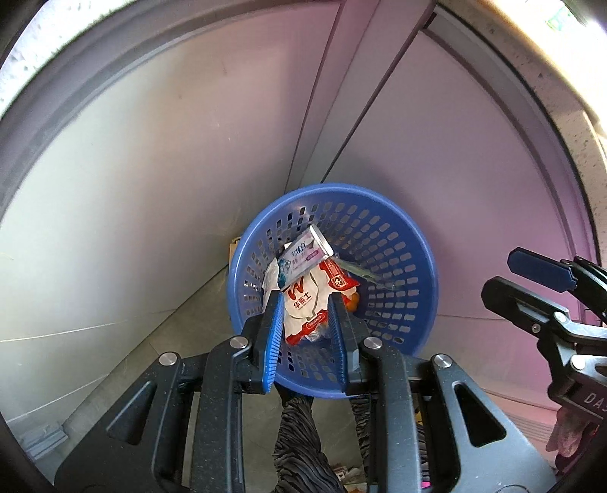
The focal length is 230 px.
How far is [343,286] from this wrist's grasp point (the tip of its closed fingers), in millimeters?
219

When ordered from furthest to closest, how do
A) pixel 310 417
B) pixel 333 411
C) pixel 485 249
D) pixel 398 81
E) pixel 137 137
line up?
pixel 333 411, pixel 310 417, pixel 485 249, pixel 398 81, pixel 137 137

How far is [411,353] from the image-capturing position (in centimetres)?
24.5

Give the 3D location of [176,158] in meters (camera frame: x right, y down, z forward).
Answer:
(-0.102, -0.066, 0.159)

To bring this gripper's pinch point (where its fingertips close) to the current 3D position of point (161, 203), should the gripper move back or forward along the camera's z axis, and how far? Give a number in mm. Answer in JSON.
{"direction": "forward", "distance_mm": 62}

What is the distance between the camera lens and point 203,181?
22.5cm

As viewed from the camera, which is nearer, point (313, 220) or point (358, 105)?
point (358, 105)

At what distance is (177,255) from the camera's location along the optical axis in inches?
13.22

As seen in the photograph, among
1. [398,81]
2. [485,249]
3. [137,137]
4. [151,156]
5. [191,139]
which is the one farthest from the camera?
[485,249]

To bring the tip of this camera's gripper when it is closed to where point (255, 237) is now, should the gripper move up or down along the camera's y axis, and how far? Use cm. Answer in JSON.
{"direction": "up", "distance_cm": 3.8}

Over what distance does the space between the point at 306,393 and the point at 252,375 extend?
186 millimetres

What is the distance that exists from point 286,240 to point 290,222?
0.06 metres

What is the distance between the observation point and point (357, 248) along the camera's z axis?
39.5 centimetres

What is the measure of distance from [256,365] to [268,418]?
2.775ft

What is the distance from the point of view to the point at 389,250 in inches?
13.24

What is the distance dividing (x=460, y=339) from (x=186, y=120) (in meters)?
0.60

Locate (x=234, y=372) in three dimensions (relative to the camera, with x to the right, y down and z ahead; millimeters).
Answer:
(-23, 43, 65)

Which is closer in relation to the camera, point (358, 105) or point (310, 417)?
point (358, 105)

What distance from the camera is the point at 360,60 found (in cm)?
19.4

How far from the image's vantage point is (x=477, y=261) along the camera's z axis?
0.841ft

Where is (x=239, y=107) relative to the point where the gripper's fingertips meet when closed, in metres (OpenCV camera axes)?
(-0.053, -0.145, 0.035)

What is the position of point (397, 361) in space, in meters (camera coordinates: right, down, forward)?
(0.030, 0.039, 0.063)

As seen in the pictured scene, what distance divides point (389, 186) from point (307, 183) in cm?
22.7

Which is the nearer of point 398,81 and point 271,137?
point 398,81

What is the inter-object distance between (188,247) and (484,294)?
377 mm

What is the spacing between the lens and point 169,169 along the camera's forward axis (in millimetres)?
163

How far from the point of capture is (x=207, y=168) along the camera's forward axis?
0.695ft
